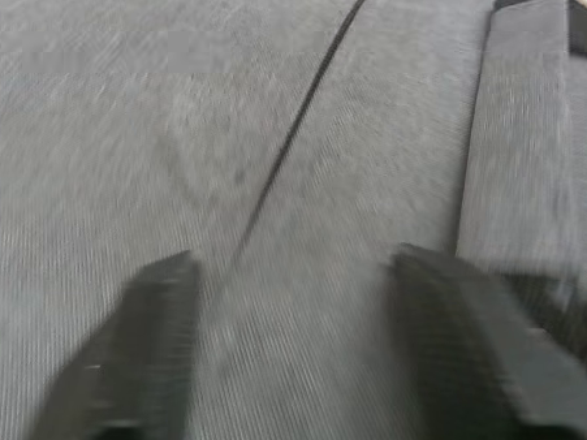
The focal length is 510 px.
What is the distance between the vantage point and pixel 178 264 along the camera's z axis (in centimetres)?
9.1

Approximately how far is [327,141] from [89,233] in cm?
5.8

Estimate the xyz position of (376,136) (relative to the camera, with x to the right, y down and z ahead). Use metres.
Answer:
(0.020, -0.020, 0.125)

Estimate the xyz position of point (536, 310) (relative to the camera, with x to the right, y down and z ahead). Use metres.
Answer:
(0.039, 0.015, 0.085)

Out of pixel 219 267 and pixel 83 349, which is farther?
pixel 219 267

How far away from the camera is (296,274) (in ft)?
0.330

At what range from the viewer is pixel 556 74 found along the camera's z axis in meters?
0.125

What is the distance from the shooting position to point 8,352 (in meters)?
0.083

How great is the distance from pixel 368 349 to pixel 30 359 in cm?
5.8

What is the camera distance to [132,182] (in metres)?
0.110

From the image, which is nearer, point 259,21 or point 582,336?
point 582,336

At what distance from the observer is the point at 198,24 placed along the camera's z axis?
144 millimetres

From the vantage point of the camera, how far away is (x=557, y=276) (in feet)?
0.289

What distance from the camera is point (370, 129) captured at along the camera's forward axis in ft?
0.412

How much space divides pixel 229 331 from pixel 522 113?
0.081 metres

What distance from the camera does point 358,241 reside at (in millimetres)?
106

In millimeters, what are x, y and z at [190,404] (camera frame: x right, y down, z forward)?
(-17, 30, 81)

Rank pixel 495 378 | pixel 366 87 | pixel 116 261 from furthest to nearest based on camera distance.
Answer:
pixel 366 87 → pixel 116 261 → pixel 495 378

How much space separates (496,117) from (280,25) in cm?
6.6

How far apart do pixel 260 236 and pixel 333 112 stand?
0.041 m

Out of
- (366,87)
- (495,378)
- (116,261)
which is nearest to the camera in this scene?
(495,378)

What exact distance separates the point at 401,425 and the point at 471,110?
85mm
